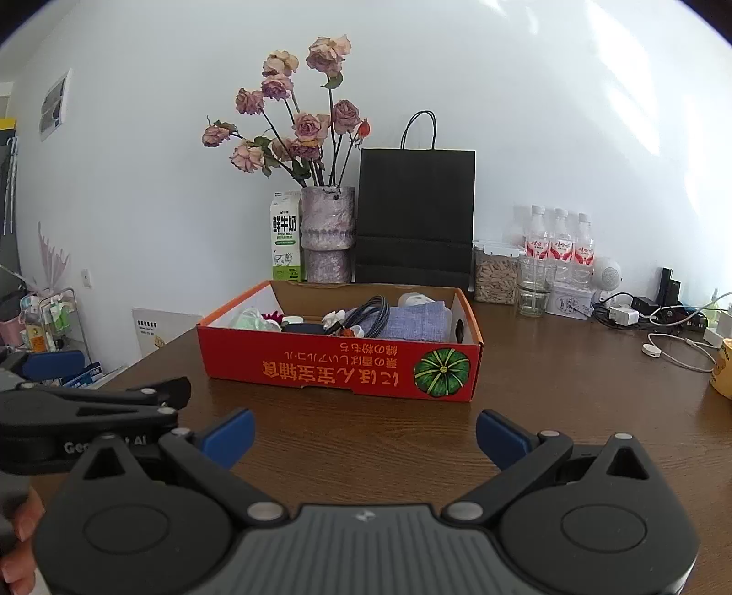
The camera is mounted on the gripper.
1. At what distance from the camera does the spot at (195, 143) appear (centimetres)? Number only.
85.4
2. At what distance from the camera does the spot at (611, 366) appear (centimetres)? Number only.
42.9
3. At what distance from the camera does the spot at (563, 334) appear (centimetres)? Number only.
54.8
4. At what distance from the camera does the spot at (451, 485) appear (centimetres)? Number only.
24.9
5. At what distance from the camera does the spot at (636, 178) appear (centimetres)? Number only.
58.9
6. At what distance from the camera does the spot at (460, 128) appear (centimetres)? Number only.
68.1
